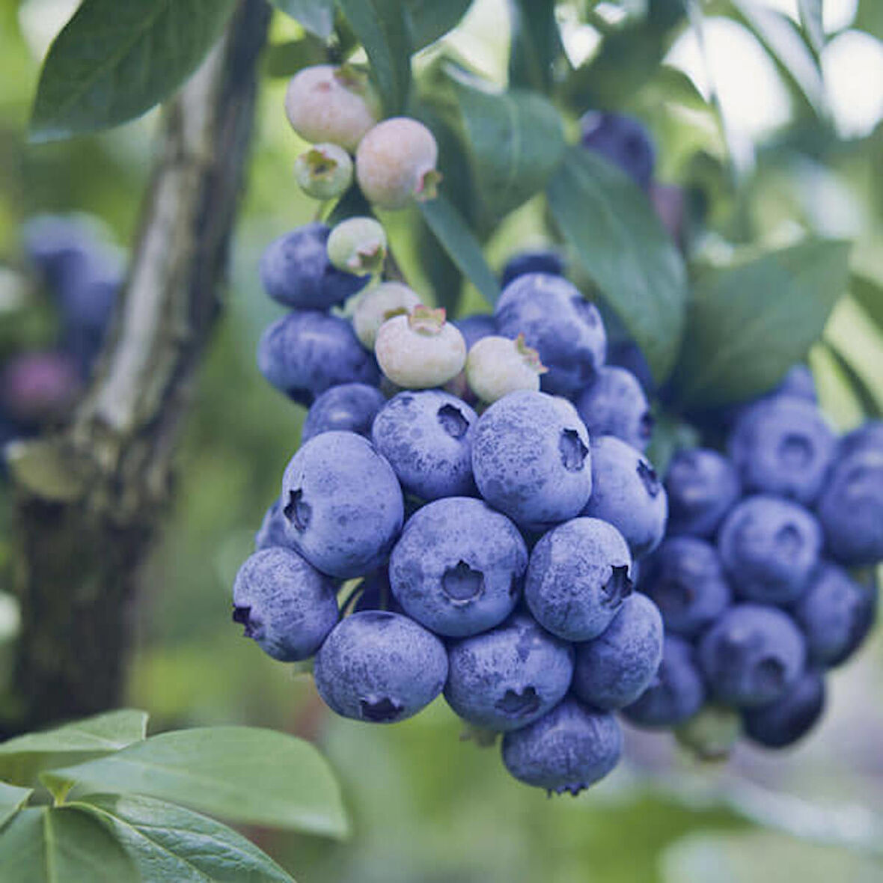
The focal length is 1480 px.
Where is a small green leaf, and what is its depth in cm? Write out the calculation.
Location: (222, 777)
Edges: (43, 774), (339, 790)
Apparent size = √((339 − 43)² + (790 − 774)²) = 296 px
True size ≈ 3.0 cm
Depth = focal length × true size / apparent size = 1480 × 3.0 / 296 = 15.0 cm
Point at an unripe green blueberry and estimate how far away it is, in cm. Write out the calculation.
Location: (331, 105)
Edges: (286, 91), (377, 119)
Apparent size = √((377 − 286)² + (119 − 91)²) = 95 px
True size ≈ 1.3 cm
Depth = focal length × true size / apparent size = 1480 × 1.3 / 95 = 20.3 cm
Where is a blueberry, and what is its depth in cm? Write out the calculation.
Location: (342, 504)
Edges: (328, 433), (356, 575)
Apparent size = √((356 − 328)² + (575 − 433)²) = 145 px
True size ≈ 1.6 cm
Depth = focal length × true size / apparent size = 1480 × 1.6 / 145 = 16.3 cm
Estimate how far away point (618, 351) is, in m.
0.23
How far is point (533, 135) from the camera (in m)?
0.21
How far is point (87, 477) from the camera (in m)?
0.25
